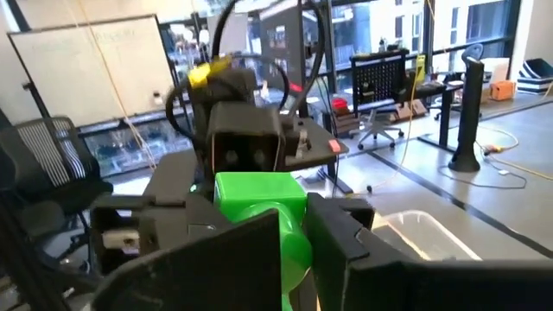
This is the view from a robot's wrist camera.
Q: How far away from the viewer does point column 79, row 123 sit in meters?
A: 2.75 metres
Q: How far is point column 41, row 209 located from point column 79, row 123 in meters?
A: 1.28 metres
Q: Measure point column 98, row 173 to point column 106, row 229, straight line. (Unit: meters)
A: 2.64 metres
Q: Can you tell how far point column 98, row 173 is from the camera in meters?
A: 2.37 metres
Q: How far is point column 106, row 229 from where the picture was taken in meters?
A: 0.17 metres
Q: is point column 86, row 122 behind point column 503, row 65 depth-wise
(yes/no)
A: no
